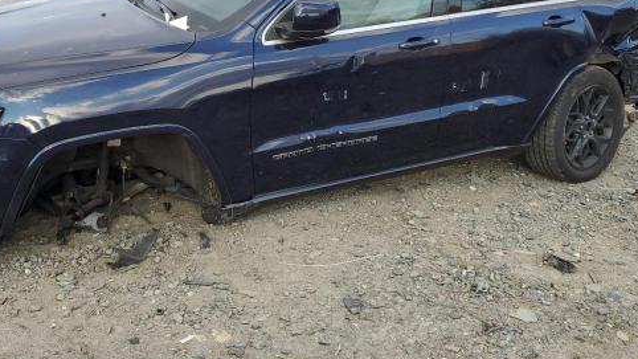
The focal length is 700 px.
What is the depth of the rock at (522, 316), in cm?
321.1
